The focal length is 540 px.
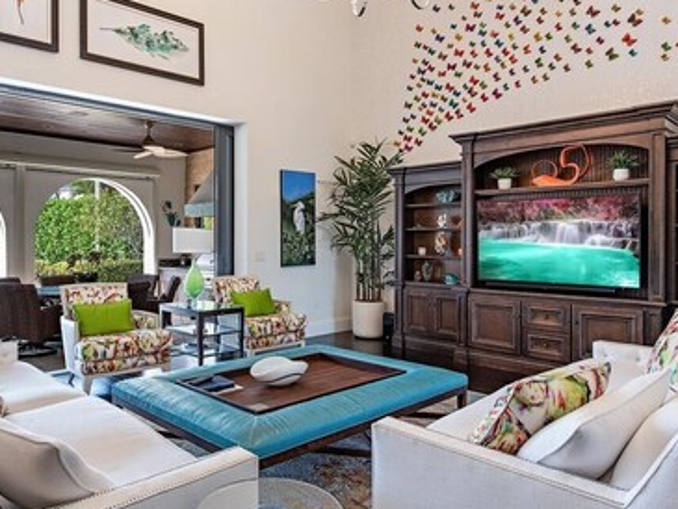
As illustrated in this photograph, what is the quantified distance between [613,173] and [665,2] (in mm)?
1641

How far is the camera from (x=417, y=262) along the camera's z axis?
22.0 ft

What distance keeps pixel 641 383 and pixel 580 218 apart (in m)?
3.50

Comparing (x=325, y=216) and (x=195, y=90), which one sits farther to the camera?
(x=325, y=216)

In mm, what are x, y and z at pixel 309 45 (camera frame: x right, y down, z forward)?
(-421, -2718, 6899)

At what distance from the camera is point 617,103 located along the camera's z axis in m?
5.53

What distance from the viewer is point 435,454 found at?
1802 mm

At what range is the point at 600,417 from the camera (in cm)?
165

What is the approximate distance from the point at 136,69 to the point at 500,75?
393 centimetres

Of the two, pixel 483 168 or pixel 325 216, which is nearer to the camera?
pixel 483 168

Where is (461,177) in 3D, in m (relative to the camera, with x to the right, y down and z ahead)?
(1.25, -0.82, 5.90)

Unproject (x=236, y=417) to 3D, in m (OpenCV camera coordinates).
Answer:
(-0.49, 0.76, 2.48)

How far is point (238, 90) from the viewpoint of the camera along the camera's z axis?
19.7ft

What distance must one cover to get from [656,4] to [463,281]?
10.0 feet

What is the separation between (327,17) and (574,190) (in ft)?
13.0

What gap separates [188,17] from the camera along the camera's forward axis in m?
5.48

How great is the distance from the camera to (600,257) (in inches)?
201

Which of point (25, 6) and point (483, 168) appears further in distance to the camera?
point (483, 168)

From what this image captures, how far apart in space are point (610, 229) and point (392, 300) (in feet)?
9.40

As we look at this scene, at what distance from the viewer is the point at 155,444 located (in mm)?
2085

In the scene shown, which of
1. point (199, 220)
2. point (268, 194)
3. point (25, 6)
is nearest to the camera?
point (25, 6)

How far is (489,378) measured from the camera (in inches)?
201

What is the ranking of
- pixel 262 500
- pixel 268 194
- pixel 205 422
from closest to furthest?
1. pixel 262 500
2. pixel 205 422
3. pixel 268 194
